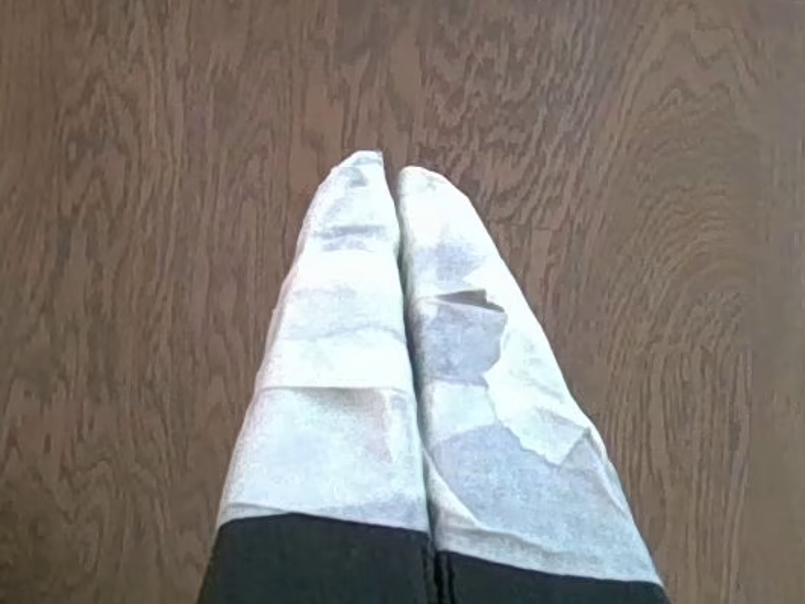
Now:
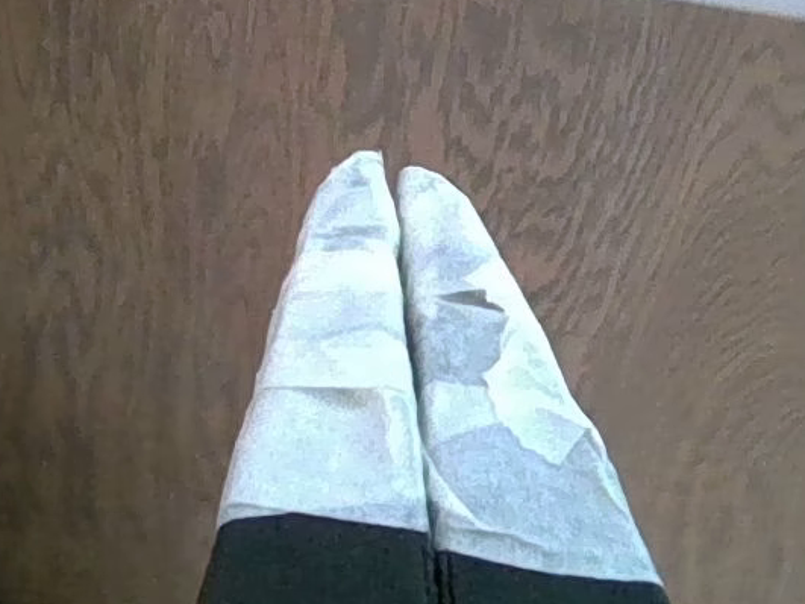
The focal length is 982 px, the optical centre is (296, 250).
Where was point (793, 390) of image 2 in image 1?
[734, 280]
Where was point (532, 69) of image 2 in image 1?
[492, 15]
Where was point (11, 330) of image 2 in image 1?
[49, 222]
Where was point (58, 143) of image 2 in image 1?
[97, 69]
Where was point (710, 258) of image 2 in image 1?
[651, 168]
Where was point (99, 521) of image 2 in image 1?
[121, 393]
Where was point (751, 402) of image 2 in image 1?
[698, 291]
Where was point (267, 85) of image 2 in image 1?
[273, 25]
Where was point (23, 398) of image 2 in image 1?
[57, 282]
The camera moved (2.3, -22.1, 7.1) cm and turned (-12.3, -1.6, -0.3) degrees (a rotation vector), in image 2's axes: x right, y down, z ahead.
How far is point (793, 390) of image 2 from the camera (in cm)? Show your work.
Same point in image 1: (734, 280)
Lens distortion: small
Without the rotation = (734, 280) rotated by (12.3, 1.6, 0.3) degrees = (775, 69)
Parallax in y = 69 - 390 = -321 px
Pixels from centre = 69 - 250 = -181 px
Depth = (focal length * move down - pixels from centre * move ahead) / parallax = (982 * (-22.1) - (-181) * 7.1) / (-321) = (-21702.2 - (-1285.1)) / (-321) = -20417.1 / (-321) = 63.6 cm
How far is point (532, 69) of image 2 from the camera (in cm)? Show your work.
Same point in image 1: (492, 15)
Lens distortion: small
Without the rotation = (492, 15) rotated by (12.3, 1.6, 0.3) degrees = (540, -225)
Parallax in y = -225 - 69 = -294 px
Pixels from centre = -225 - 250 = -475 px
Depth = (focal length * move down - pixels from centre * move ahead) / parallax = (982 * (-22.1) - (-475) * 7.1) / (-294) = (-21702.2 - (-3372.5)) / (-294) = -18329.7 / (-294) = 62.3 cm
